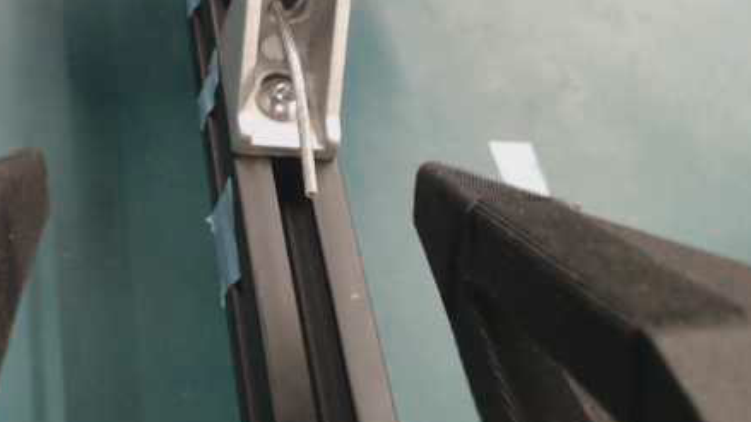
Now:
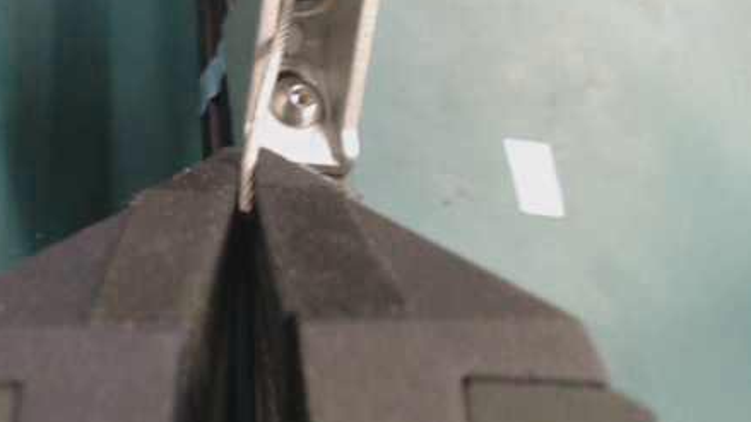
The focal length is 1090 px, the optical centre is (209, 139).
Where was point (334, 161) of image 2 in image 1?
[320, 146]
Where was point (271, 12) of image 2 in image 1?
[255, 14]
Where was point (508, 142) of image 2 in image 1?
[493, 144]
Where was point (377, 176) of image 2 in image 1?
[374, 182]
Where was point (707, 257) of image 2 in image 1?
[695, 230]
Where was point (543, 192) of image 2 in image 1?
[530, 184]
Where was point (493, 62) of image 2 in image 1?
[472, 76]
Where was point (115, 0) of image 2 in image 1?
[119, 50]
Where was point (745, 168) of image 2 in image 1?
[721, 150]
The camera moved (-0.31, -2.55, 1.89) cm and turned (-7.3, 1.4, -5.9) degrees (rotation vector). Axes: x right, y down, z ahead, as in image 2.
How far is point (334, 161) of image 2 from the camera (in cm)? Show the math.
Same point in image 1: (320, 146)
Lens distortion: small
Corrected for the turn = (320, 146) rotated by (7.3, -1.4, 5.9) degrees = (300, 17)
Shift in y = 17 - 161 = -144 px
Pixels from centre = 17 - 139 = -122 px
Depth = (focal length * move down - pixels from centre * move ahead) / shift = (1090 * (-2.55) - (-122) * 1.89) / (-144) = (-2779.5 - (-230.58)) / (-144) = -2548.92 / (-144) = 17.7 cm
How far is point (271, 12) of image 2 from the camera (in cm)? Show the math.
Same point in image 1: (255, 14)
Lens distortion: small
Corrected for the turn = (255, 14) rotated by (7.3, -1.4, 5.9) degrees = (249, -125)
Shift in y = -125 - 12 = -137 px
Pixels from centre = -125 - 139 = -264 px
Depth = (focal length * move down - pixels from centre * move ahead) / shift = (1090 * (-2.55) - (-264) * 1.89) / (-137) = (-2779.5 - (-498.96)) / (-137) = -2280.54 / (-137) = 16.6 cm
